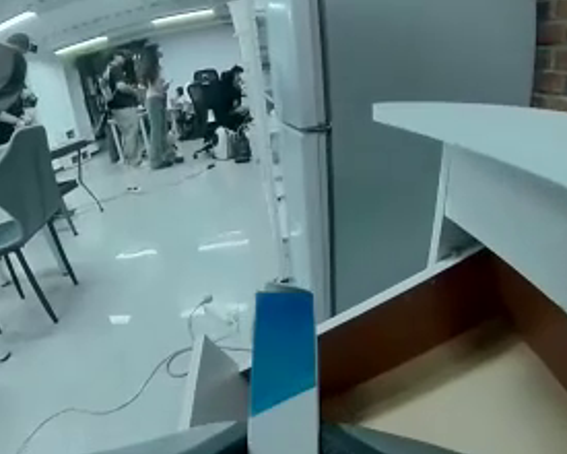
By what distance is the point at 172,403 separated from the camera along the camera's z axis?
0.794 meters

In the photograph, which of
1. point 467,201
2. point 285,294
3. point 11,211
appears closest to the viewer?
point 285,294

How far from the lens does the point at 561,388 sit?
0.189 meters

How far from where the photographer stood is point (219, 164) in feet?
12.055

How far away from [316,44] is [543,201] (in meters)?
0.494

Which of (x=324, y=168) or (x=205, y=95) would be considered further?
(x=205, y=95)

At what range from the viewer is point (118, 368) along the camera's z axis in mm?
924

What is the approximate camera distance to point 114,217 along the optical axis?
2.368 meters

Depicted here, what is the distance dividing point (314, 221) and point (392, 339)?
0.395 meters

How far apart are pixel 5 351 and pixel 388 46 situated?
1659mm

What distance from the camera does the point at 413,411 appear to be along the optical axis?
24.8 centimetres

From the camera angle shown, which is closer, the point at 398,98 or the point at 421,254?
the point at 398,98

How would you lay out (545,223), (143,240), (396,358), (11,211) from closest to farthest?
(545,223)
(396,358)
(11,211)
(143,240)

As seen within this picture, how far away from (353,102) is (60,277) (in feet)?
5.809

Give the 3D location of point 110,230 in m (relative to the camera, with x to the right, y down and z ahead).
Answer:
(-1.271, -0.003, 2.137)

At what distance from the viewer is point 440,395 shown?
0.808 ft

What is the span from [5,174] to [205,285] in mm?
912

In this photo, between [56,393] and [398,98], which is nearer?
[398,98]

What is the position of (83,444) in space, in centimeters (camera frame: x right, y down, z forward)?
(-56.4, 58.2, 64.8)

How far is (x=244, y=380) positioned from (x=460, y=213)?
24.9 cm

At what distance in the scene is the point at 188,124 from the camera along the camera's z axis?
4323 mm

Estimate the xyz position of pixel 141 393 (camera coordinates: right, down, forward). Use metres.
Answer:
(-0.446, 0.502, 0.828)

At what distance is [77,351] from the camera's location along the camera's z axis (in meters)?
0.997
